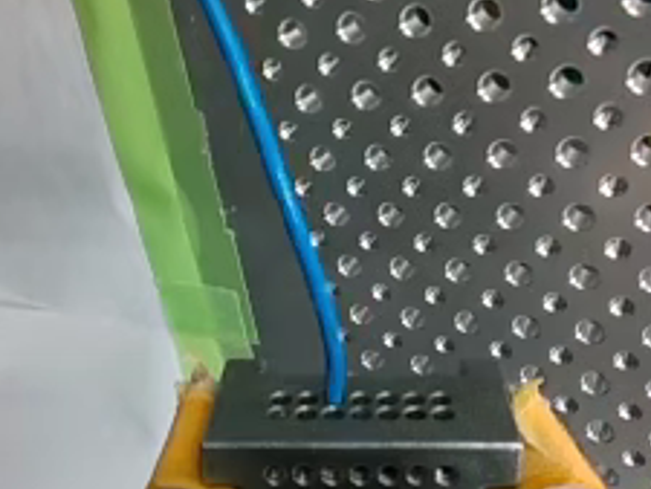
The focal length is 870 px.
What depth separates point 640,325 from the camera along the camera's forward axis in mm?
260

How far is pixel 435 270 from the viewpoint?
285 mm

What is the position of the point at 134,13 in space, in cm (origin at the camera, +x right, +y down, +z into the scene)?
(-6.2, -7.5, 28.9)

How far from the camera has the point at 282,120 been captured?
0.28 meters

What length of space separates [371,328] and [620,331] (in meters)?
0.09

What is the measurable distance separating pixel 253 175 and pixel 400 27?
0.257 ft

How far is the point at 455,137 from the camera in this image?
257mm

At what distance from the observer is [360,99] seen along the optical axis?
10.51 inches

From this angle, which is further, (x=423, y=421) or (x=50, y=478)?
(x=50, y=478)

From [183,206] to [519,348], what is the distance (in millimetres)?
131

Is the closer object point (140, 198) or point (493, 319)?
point (493, 319)

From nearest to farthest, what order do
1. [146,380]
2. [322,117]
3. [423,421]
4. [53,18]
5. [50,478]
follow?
1. [423,421]
2. [322,117]
3. [53,18]
4. [146,380]
5. [50,478]

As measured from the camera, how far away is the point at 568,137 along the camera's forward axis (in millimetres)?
242

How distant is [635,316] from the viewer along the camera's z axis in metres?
0.26

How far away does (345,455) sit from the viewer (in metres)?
0.11

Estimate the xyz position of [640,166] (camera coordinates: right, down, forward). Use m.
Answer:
(0.086, -0.021, 0.236)

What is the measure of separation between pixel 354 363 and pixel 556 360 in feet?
0.25
